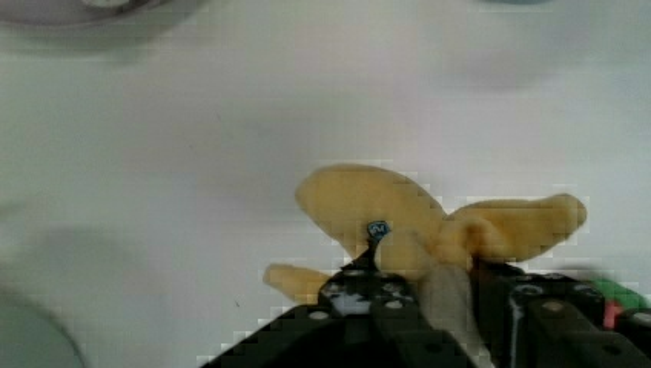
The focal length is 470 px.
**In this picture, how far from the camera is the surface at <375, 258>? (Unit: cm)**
around 16.1 centimetres

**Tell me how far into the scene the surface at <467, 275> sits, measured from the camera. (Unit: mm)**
around 154 millimetres

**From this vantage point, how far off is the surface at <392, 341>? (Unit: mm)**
around 87 millimetres

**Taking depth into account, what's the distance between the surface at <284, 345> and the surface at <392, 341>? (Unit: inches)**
around 0.8 inches

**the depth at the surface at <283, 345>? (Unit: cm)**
around 9.3 centimetres

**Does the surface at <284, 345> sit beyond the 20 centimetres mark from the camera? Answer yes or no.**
no

